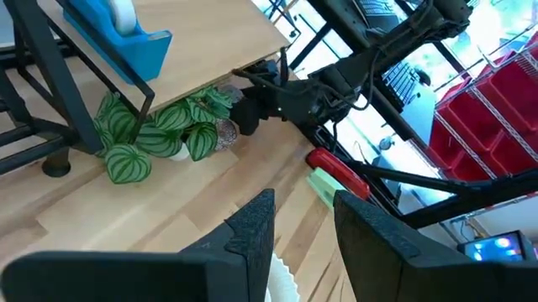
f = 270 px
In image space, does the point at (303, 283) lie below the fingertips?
Yes.

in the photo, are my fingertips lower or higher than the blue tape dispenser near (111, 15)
In the photo, the fingertips appear lower than the blue tape dispenser near (111, 15).

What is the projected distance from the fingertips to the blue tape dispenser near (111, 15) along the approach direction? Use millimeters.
The approach-axis offset between the TCP and the blue tape dispenser near (111, 15) is 210 millimeters.

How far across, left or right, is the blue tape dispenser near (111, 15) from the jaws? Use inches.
To line the gripper up with the blue tape dispenser near (111, 15), it needs to move 6.9 inches left.

